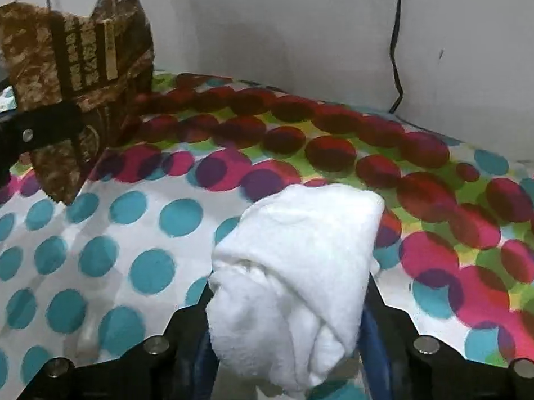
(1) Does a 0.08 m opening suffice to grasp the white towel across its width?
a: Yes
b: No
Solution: a
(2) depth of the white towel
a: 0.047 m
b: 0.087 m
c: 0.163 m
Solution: b
